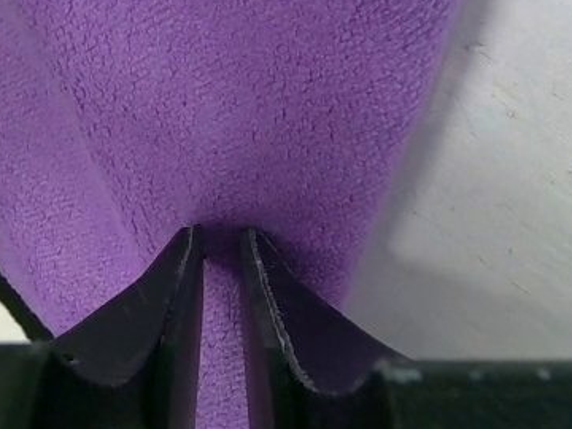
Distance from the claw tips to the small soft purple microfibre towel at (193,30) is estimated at 0.051m.
